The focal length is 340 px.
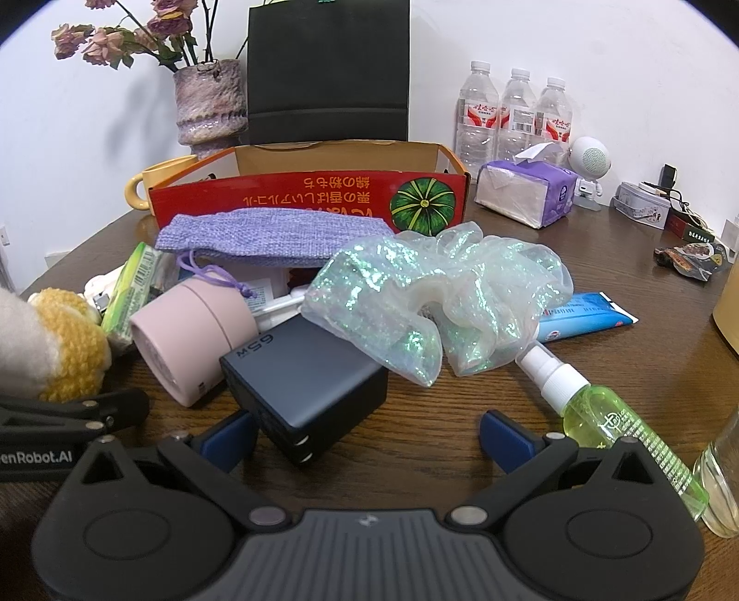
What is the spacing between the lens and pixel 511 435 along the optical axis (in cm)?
10.6

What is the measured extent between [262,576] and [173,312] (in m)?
0.13

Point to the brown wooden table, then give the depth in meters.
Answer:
[439,416], 0.160 meters

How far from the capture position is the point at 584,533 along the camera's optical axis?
44 mm

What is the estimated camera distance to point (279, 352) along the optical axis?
5.82 inches

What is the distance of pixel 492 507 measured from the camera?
0.191 ft

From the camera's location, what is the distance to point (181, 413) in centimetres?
15.7

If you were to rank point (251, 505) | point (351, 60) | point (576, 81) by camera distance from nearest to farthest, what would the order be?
point (251, 505) → point (351, 60) → point (576, 81)

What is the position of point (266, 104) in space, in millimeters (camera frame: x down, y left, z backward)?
(-353, 161, -427)

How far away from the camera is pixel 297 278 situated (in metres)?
0.20

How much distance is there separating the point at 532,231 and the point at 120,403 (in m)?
0.41

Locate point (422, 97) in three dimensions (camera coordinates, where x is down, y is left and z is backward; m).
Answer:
(-0.410, -0.090, -0.492)

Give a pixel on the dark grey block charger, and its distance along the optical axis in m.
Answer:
(305, 375), 0.138 m

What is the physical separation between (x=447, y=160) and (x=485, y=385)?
317mm

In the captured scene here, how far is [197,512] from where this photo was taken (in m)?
0.05

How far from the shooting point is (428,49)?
42.9 centimetres

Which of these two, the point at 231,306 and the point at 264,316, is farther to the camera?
the point at 264,316

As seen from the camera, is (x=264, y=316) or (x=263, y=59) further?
(x=263, y=59)

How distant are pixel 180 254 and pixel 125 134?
29.39 inches
